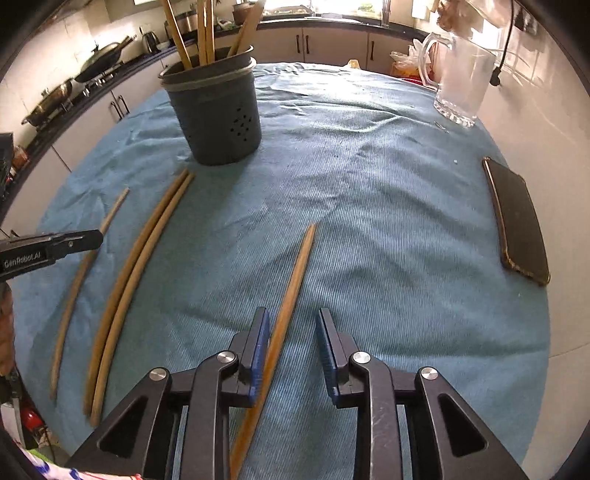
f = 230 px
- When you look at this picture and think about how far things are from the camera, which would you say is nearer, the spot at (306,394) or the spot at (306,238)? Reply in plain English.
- In the comparison between the spot at (306,394) and the spot at (306,238), the closer to the camera is the spot at (306,394).
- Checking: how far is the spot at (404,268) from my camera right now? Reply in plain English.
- In camera coordinates, the spot at (404,268) has a depth of 13.9 cm.
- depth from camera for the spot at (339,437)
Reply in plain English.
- The distance from the camera to the spot at (339,437) comes out to 9.3 cm.
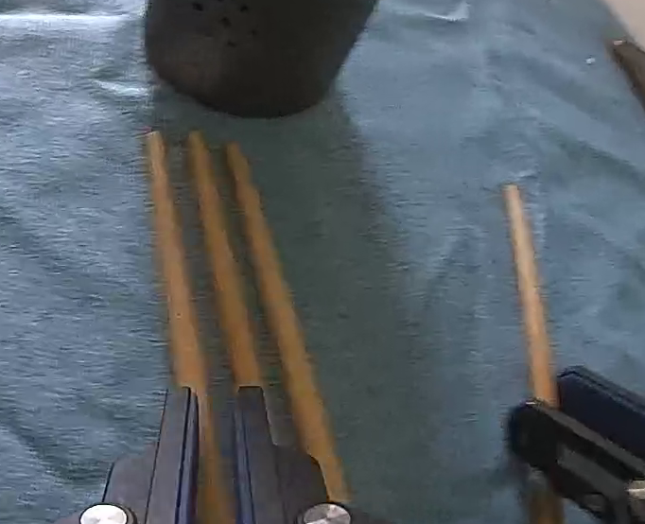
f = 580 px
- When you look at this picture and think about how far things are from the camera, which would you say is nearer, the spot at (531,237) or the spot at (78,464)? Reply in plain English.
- In the comparison between the spot at (531,237) and the spot at (78,464), the closer to the camera is the spot at (78,464).
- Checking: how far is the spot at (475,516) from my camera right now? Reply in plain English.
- In camera coordinates, the spot at (475,516) has a depth of 15.0 cm.
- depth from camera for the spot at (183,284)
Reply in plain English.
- The distance from the camera to the spot at (183,284) comes out to 15.0 cm.
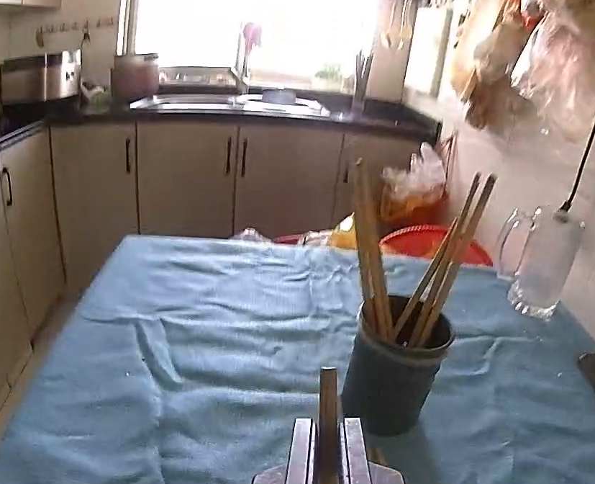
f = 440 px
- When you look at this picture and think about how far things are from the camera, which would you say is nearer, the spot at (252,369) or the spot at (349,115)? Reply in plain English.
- In the comparison between the spot at (252,369) and the spot at (349,115), the closer to the camera is the spot at (252,369).
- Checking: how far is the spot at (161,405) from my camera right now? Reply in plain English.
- In camera coordinates, the spot at (161,405) has a depth of 36.3 cm.
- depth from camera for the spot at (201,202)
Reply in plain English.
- The distance from the camera to the spot at (201,202) comes out to 162.0 cm.
